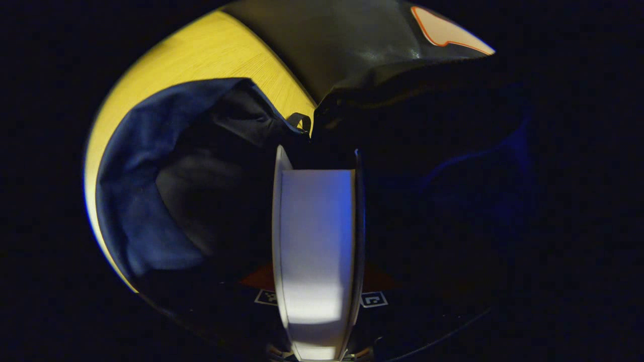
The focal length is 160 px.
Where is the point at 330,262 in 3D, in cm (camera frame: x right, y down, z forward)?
(0.3, 3.7, 6.1)

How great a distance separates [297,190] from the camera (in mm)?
66

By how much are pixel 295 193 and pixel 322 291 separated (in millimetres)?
53

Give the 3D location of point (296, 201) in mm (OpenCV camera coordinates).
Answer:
(-11, 8, 66)

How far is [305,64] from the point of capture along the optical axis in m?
0.272

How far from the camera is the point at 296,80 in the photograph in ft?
1.068

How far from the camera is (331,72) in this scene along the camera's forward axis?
0.939 feet

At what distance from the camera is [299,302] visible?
0.057 metres

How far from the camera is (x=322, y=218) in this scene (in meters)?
0.065

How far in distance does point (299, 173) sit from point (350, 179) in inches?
0.85

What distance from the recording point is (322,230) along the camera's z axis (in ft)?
0.209

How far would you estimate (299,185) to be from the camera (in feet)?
0.219

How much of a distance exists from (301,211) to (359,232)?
0.085ft

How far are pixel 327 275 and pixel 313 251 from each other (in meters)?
0.014

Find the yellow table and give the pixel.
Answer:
(201, 55)

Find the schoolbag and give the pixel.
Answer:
(136,201)

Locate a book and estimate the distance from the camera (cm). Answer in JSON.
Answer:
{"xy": [316, 236], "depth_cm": 6.4}
